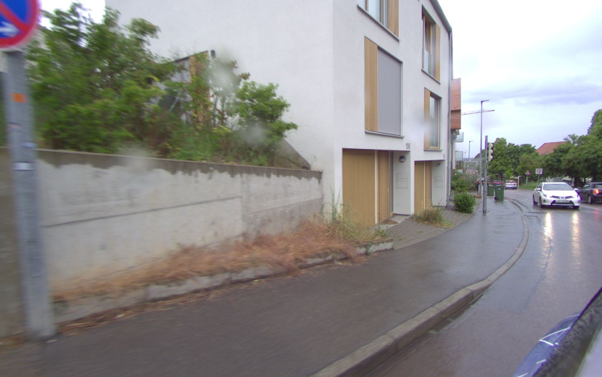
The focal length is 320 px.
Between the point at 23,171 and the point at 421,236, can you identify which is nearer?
the point at 23,171

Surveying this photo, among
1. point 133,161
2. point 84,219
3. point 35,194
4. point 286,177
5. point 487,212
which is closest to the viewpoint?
point 35,194

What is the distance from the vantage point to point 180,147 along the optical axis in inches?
183

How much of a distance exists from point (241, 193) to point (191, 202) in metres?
0.96

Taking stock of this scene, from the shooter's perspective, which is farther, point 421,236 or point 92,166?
point 421,236

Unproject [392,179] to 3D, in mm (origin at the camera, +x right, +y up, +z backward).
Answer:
(3372, 330, -11676)

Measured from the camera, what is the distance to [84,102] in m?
3.76

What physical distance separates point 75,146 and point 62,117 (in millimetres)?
359

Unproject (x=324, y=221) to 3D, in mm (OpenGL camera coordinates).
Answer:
(508, -696, -7020)

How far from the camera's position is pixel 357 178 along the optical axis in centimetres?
844

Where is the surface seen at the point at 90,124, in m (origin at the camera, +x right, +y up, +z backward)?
(-2.67, 0.78, -3.97)

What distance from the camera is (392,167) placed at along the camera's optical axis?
11634 millimetres

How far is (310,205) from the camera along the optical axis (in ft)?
22.0

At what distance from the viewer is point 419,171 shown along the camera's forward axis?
12.9 m

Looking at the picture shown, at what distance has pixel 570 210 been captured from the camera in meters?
17.6

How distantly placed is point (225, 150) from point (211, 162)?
4.51ft

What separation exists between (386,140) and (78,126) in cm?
767

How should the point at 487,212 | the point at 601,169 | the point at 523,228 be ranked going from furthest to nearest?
1. the point at 601,169
2. the point at 487,212
3. the point at 523,228

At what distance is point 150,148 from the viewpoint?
4.54 meters

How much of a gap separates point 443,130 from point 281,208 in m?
11.7

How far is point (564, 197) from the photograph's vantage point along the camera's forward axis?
1786 centimetres

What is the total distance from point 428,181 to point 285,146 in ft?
30.1

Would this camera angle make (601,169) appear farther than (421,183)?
Yes
